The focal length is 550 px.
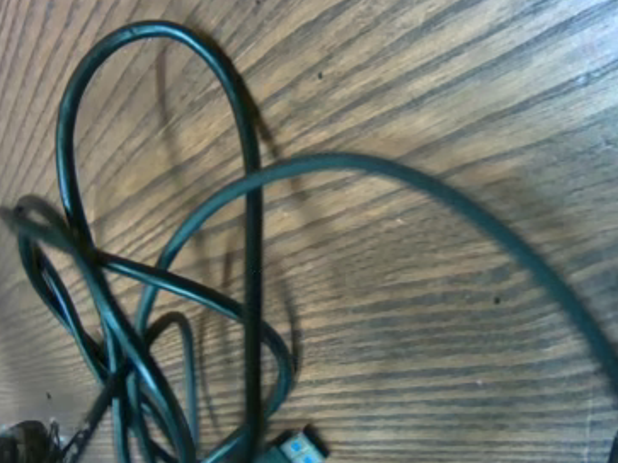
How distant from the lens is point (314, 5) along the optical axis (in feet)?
0.418

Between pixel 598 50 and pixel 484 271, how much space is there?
0.161ft

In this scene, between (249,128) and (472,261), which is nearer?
(472,261)

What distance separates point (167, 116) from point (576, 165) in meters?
0.123

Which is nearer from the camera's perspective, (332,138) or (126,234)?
(332,138)

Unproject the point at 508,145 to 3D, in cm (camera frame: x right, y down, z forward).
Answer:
(3.9, -1.7, 10.7)

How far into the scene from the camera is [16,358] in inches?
14.17

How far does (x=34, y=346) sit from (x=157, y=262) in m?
0.182

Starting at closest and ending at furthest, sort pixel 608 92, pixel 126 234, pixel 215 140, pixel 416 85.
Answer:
pixel 608 92 → pixel 416 85 → pixel 215 140 → pixel 126 234

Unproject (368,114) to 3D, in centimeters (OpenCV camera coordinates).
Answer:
(1.4, -2.7, 12.7)

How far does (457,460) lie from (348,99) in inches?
3.77

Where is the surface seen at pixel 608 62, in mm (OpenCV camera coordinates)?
(51, -29, 91)

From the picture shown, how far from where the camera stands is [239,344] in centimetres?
18.9

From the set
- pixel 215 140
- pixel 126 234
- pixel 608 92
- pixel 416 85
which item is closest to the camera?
pixel 608 92

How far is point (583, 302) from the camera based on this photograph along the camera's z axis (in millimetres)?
106

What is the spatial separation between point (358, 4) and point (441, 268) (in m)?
0.061

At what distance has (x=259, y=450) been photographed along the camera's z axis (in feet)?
0.627

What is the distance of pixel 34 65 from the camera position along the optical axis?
221 millimetres

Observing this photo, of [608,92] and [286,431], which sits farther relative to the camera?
[286,431]

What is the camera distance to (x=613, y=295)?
0.102 meters

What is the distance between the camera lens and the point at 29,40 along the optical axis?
0.715ft

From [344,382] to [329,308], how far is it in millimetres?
23

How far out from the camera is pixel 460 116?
0.367 ft
